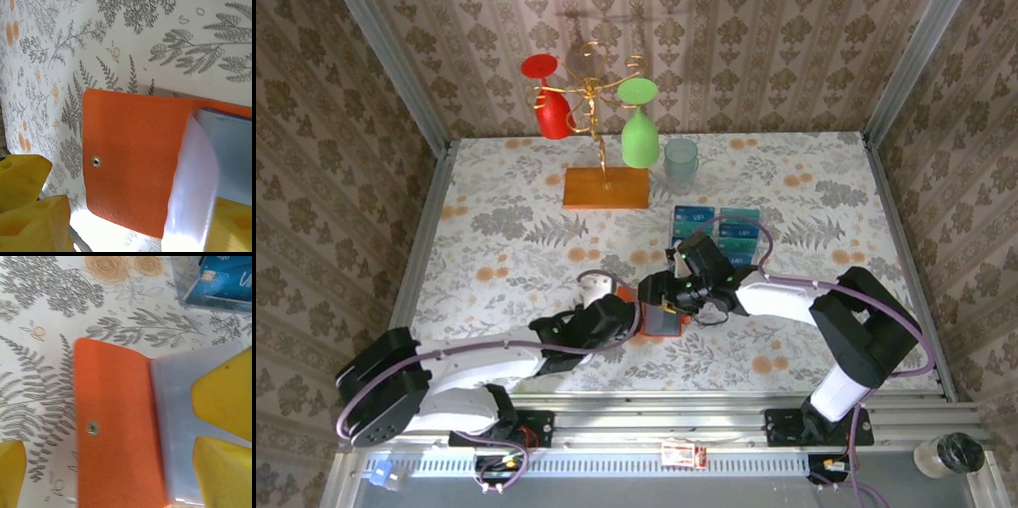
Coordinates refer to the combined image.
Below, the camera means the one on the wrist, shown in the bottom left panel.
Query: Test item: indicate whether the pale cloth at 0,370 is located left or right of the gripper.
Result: left
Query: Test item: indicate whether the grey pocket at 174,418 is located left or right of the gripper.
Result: right
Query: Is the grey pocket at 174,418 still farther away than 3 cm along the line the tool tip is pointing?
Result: yes
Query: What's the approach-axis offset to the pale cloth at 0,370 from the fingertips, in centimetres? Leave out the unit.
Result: 7.0
